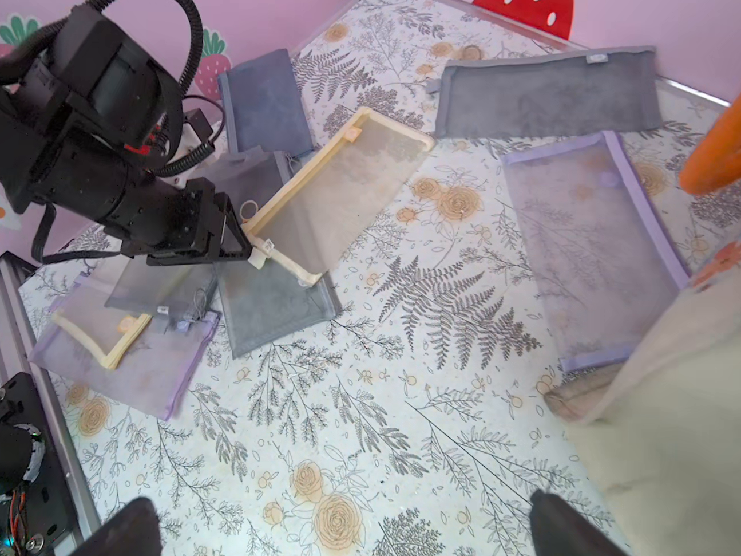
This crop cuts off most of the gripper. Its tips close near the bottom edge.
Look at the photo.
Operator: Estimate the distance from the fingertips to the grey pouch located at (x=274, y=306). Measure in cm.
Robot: 33.6 cm
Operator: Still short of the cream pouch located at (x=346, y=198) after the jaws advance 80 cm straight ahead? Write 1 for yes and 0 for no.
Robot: 0
